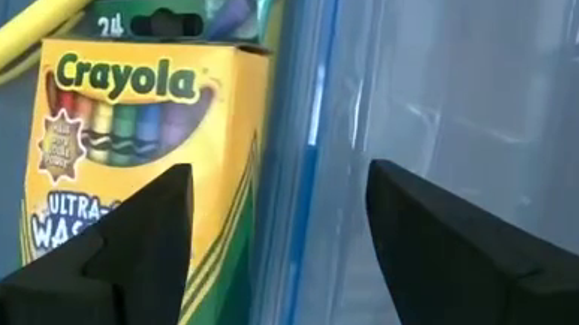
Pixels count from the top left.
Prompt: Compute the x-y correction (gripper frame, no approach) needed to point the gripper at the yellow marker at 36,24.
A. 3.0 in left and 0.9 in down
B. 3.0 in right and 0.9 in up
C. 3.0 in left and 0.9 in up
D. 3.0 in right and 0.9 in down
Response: C

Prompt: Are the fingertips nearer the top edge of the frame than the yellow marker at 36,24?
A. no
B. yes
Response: A

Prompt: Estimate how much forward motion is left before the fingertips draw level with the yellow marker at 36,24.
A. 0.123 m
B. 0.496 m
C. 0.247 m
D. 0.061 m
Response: D

